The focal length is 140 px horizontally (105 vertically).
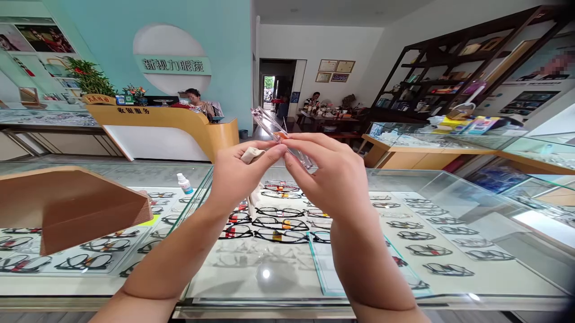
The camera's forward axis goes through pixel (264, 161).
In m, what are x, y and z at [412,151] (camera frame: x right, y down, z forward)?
(1.882, -0.170, 1.775)

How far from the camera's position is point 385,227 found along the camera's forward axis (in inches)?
24.54

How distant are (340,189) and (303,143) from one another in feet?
0.261

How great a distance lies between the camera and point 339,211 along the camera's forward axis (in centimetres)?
15.2

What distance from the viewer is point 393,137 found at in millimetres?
1985

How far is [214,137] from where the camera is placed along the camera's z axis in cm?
197.5

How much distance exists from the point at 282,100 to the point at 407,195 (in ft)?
19.975

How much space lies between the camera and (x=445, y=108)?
6.086ft

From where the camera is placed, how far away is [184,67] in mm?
2471

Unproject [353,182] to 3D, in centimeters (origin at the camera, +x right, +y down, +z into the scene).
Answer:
(9.0, 2.8, 14.1)

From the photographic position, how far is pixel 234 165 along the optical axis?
6.96 inches

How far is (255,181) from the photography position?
17.9 cm

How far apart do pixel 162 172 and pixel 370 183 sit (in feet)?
4.486

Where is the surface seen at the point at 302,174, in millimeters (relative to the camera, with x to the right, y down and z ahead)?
(46, 22, 169)

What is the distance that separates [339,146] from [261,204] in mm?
645

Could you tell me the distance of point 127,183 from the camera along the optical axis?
0.855m
